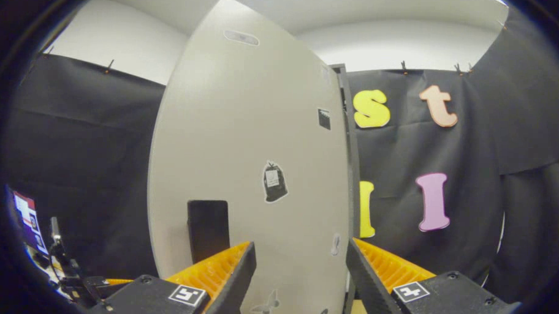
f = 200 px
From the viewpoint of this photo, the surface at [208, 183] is 163 mm away.
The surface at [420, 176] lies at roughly 606 mm from the camera.
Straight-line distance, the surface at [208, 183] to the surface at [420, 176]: 740 mm.
